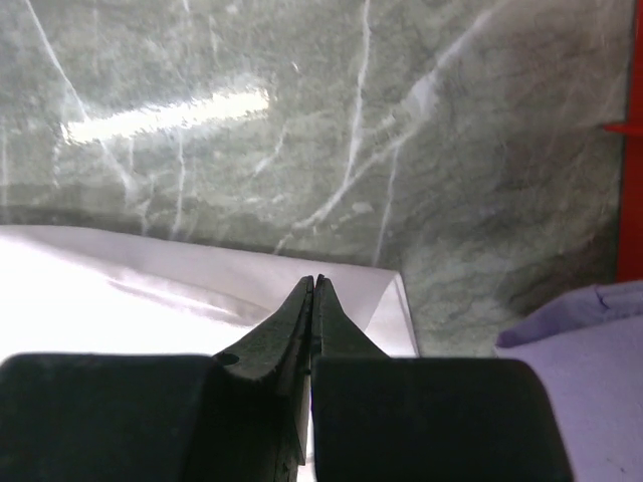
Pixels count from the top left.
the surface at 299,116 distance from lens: 6.8 inches
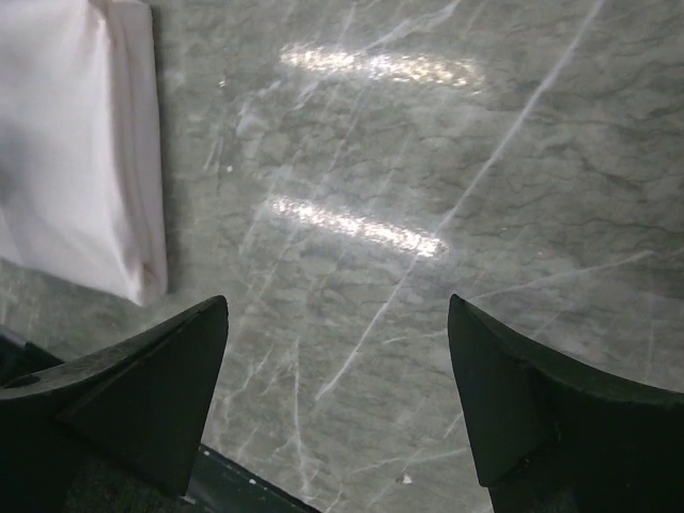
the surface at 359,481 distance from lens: 12.1 inches
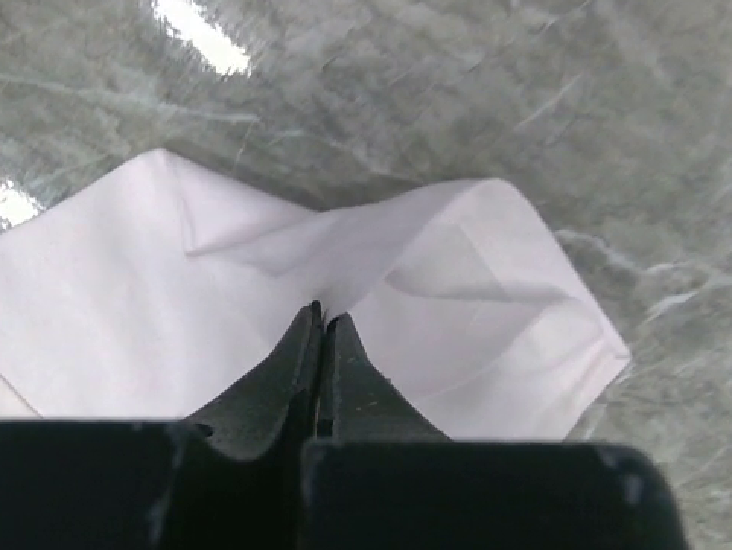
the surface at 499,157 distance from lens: 8.2 inches
